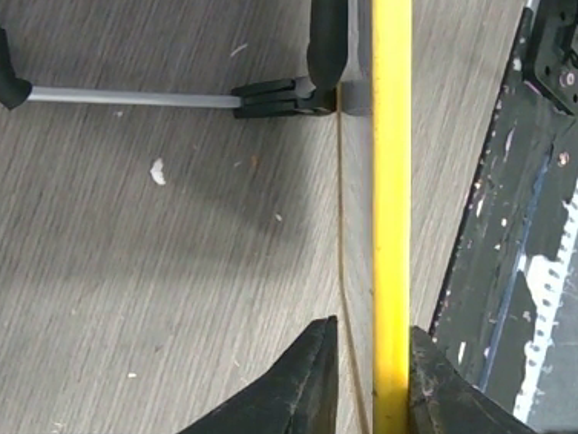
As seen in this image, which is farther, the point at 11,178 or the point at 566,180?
the point at 566,180

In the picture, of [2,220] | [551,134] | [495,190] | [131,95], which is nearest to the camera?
[2,220]

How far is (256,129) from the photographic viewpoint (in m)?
0.304

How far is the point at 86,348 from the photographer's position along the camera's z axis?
26.5 centimetres

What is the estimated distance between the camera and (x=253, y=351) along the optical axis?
0.312 m

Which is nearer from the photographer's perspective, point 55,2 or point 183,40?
point 55,2

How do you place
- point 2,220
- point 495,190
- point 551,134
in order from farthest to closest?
1. point 551,134
2. point 495,190
3. point 2,220

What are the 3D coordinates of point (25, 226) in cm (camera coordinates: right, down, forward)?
(-9.2, 0.4, 24.9)

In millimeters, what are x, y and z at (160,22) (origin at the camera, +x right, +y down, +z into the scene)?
(-49, -76, 273)

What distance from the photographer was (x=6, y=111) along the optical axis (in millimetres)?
243

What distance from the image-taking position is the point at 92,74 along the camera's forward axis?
10.21 inches

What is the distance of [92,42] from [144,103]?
0.028 m

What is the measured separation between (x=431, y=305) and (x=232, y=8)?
0.201 m

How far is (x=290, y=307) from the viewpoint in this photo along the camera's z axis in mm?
323

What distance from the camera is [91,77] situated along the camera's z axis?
0.849 feet

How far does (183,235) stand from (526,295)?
263mm

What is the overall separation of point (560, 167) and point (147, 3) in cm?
31.1

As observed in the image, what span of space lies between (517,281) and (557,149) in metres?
0.098

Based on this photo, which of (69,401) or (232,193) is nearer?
(69,401)

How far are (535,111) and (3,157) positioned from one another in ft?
1.069

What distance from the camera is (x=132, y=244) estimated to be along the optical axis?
0.896 feet

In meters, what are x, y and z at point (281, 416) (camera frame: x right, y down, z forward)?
(-0.001, 0.027, 0.090)

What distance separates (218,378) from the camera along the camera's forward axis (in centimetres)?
30.2
